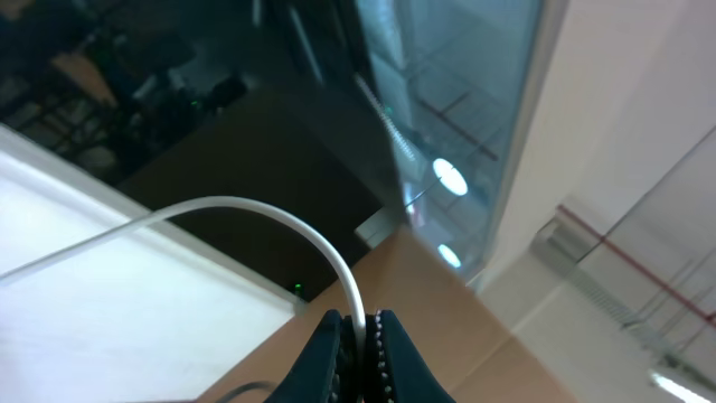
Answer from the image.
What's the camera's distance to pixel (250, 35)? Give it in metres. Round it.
0.94 m.
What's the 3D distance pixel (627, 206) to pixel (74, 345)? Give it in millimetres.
3339 mm.
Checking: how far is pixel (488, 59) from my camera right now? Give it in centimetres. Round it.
129 cm.
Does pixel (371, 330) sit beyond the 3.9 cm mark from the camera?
Yes.
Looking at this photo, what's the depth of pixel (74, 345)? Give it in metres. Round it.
0.57 m.
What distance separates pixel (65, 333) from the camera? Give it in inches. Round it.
21 in.
